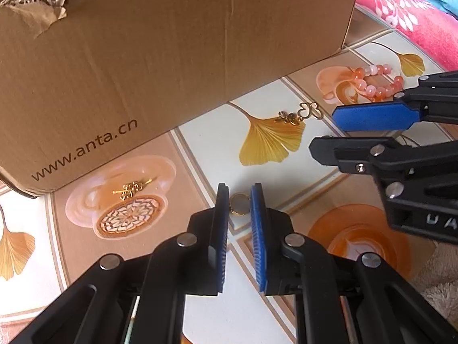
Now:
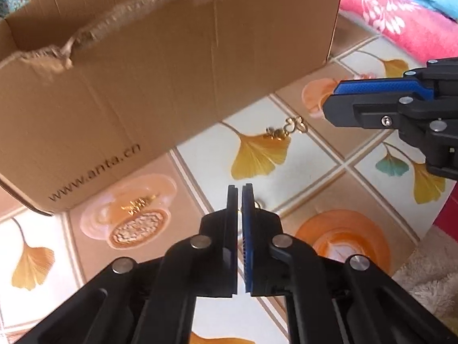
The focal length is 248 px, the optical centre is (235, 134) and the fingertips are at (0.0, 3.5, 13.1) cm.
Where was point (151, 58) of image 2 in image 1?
[158, 18]
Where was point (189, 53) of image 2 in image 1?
[201, 19]
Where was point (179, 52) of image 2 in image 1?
[190, 15]
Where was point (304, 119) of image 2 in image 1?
[319, 105]
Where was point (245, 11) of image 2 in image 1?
out of view
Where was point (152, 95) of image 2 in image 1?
[156, 63]
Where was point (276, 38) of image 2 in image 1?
[294, 15]
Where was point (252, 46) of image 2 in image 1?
[268, 20]
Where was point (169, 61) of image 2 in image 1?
[178, 25]
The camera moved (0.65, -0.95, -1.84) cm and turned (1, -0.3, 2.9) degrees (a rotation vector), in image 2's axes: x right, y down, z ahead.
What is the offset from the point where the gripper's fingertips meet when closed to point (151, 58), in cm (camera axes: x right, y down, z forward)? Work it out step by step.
Same point in image 1: (158, 18)
Lens distortion: too large to triangulate
Depth ~ 11.9 cm
Right of the camera ~ -4.3 cm
Down from the camera ~ -3.9 cm
Offset = (right, down, depth) - fingertips = (-4.3, -3.9, 11.9) - (0.0, 3.5, 13.1) = (-4.3, -7.4, -1.2) cm
If I closed now, would that point be between the fingertips? no
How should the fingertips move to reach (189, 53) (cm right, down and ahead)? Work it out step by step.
Same point in image 1: (201, 19)
Lens distortion: too large to triangulate
Depth ~ 13.2 cm
Right of the camera ~ -2.6 cm
Down from the camera ~ -4.5 cm
Offset = (right, down, depth) - fingertips = (-2.6, -4.5, 13.2) - (0.0, 3.5, 13.1) = (-2.6, -8.0, 0.1) cm
If I closed now, would that point be between the fingertips? no
